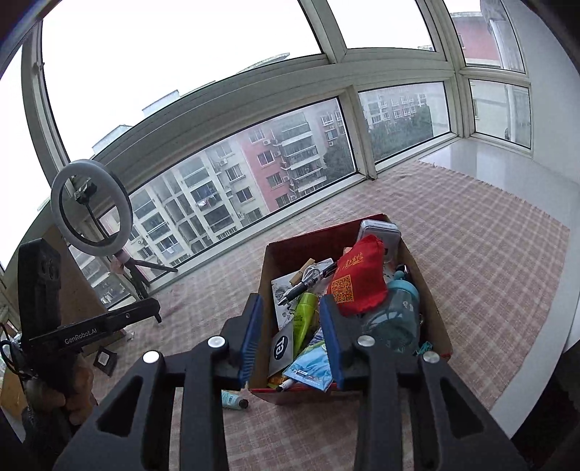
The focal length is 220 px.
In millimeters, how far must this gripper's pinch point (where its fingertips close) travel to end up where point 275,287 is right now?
273

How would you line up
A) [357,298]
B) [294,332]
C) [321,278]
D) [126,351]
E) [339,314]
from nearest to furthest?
[339,314], [357,298], [294,332], [321,278], [126,351]

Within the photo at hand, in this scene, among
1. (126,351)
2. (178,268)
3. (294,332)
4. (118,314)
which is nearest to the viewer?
(118,314)

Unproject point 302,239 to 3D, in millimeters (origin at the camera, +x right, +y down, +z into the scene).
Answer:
(24, -4, 449)

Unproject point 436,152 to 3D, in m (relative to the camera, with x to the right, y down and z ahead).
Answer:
(0.633, -0.387, 0.763)

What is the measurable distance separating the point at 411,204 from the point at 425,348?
430 millimetres

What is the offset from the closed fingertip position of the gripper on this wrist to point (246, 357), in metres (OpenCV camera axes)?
(-0.018, 0.008, -0.052)

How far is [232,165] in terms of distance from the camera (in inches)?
23.72

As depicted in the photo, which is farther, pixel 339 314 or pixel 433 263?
pixel 433 263

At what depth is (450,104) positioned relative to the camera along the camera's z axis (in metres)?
0.75

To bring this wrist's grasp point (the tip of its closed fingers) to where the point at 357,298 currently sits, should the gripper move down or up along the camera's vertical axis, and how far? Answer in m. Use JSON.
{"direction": "down", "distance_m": 0.035}

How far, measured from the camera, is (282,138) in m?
0.62

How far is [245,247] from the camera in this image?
0.66m

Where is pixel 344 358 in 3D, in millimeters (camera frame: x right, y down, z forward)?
(19, 42, 71)

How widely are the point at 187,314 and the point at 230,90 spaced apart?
0.59 meters

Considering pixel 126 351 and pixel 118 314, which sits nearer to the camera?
pixel 118 314

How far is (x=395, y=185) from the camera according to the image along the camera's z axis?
2.142ft

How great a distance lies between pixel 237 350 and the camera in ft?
0.24

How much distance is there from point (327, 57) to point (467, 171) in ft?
2.00

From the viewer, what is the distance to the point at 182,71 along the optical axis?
422 mm

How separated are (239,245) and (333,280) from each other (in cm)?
42.5

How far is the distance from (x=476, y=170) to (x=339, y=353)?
2.863ft

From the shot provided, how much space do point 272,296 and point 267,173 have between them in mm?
403

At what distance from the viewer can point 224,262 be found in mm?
632

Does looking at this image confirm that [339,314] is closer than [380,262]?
Yes

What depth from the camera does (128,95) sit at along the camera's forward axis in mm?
388

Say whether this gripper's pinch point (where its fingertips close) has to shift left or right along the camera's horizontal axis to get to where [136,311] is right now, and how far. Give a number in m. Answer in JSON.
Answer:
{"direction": "left", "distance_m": 0.152}
